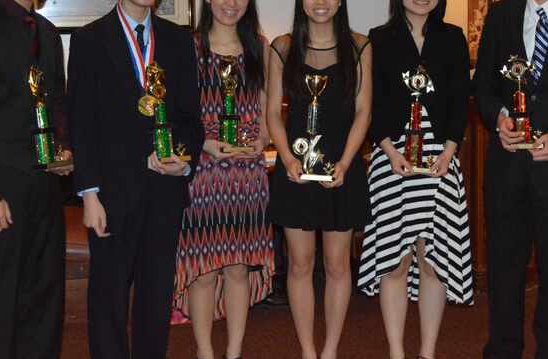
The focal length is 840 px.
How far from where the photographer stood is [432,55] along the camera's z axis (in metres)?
3.16

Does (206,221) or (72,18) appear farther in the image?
(72,18)

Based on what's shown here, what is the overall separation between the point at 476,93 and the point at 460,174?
1.08 feet

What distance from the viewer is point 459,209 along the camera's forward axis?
327 centimetres

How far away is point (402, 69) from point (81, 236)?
6.68 feet

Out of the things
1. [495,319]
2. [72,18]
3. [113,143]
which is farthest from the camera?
[72,18]

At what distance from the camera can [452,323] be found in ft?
14.2

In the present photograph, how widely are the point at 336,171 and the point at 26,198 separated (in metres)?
1.11

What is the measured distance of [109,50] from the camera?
2807mm

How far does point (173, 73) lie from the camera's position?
9.65 feet

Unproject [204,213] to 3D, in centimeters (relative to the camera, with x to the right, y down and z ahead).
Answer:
(-26, 13, 314)

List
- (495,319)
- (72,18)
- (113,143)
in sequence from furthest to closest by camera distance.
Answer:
(72,18)
(495,319)
(113,143)

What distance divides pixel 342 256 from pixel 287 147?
1.53 feet

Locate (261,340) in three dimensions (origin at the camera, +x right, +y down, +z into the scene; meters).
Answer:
(-0.06, 0.77, 4.06)

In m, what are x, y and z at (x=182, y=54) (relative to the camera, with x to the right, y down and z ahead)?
(-0.33, -0.45, 2.96)

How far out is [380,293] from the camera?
3374 mm

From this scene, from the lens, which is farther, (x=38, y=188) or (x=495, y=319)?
(x=495, y=319)

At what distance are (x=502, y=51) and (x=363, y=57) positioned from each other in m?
0.55

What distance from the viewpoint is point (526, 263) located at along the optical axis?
335 centimetres

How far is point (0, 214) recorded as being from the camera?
2698 millimetres

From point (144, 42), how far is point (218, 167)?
1.80ft

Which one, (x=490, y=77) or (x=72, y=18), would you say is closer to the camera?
(x=490, y=77)

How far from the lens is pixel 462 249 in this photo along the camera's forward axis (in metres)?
3.29
